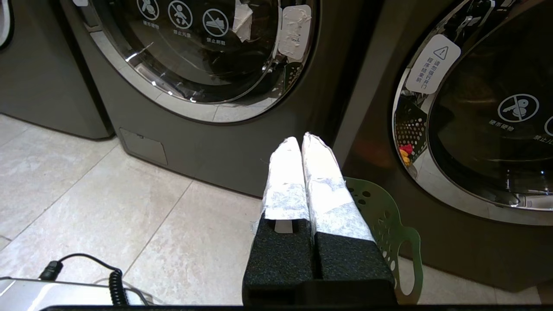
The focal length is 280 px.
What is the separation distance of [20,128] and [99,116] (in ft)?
1.231

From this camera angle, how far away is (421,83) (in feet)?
1.589

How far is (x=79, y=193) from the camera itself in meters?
0.908

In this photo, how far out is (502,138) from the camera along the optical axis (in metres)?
0.507

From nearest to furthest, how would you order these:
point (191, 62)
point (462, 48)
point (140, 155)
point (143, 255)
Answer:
point (462, 48) → point (191, 62) → point (143, 255) → point (140, 155)

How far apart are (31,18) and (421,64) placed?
3.082 ft

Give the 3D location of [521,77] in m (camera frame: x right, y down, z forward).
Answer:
(0.387, -0.121, 0.432)

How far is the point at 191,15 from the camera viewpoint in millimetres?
568

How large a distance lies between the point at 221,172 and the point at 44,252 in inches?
21.11

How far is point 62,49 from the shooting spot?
31.29 inches

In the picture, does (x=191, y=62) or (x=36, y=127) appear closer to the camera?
(x=191, y=62)

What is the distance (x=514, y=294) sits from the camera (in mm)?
801

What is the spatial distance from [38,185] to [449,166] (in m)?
1.200

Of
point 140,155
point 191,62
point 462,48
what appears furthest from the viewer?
point 140,155

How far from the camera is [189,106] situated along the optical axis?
2.391 feet

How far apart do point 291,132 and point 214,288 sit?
18.48 inches

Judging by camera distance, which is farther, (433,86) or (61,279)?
(61,279)

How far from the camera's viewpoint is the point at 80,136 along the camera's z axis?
41.36 inches

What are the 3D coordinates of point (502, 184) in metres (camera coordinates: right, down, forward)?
(0.473, 0.062, 0.571)

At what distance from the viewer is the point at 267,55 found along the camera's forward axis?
1.911 feet

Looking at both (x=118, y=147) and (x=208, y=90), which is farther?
(x=118, y=147)

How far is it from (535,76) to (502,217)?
0.317 m

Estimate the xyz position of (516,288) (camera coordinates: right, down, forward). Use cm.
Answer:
(68.7, 38.2, 77.9)
